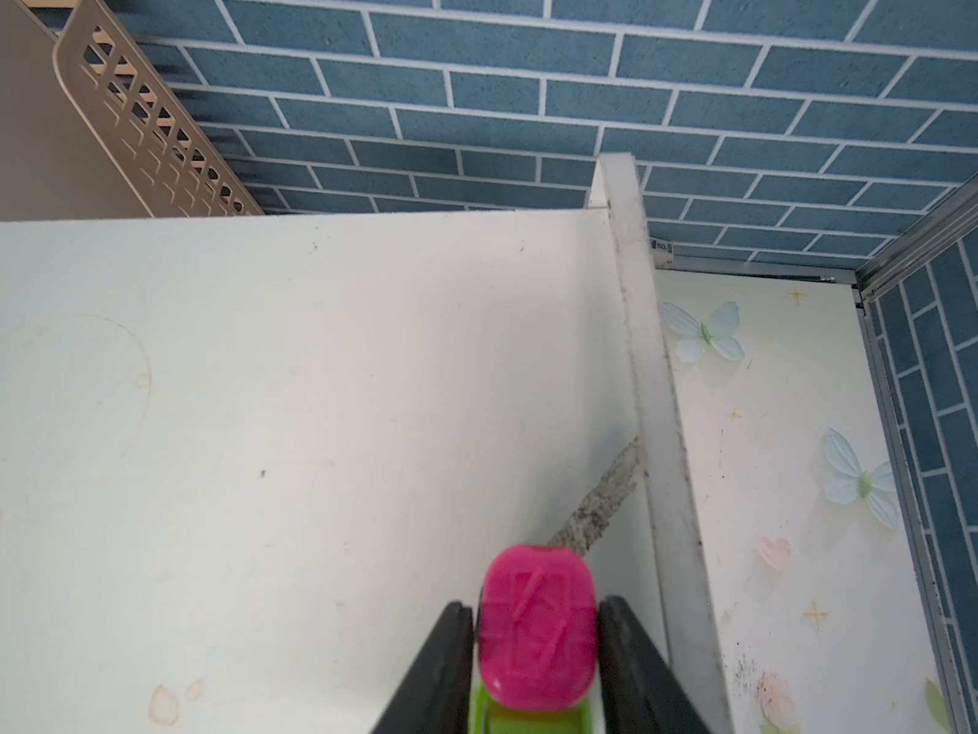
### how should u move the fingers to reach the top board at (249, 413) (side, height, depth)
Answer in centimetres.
9.2 centimeters to the left, 1.7 centimeters up, 5.4 centimeters forward

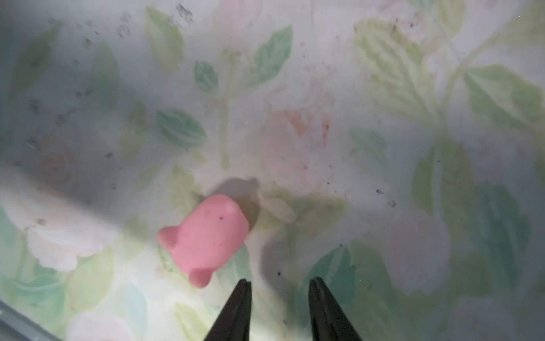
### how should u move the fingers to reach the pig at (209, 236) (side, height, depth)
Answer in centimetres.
3.3 centimeters to the left, 2.1 centimeters up, 0.9 centimeters forward

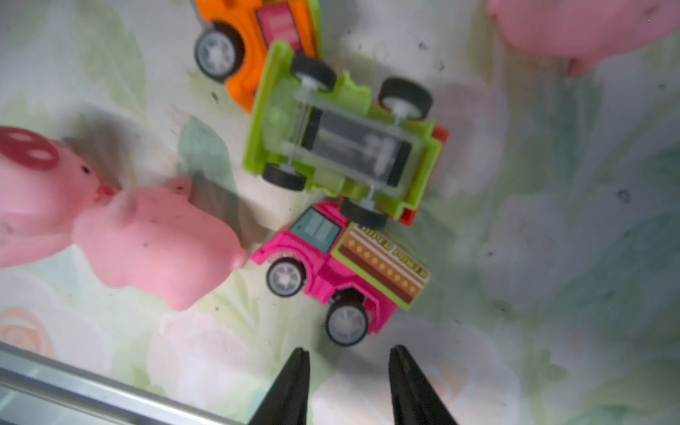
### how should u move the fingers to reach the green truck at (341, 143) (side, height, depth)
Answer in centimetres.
0.1 centimeters to the left, 7.7 centimeters up, 0.4 centimeters back

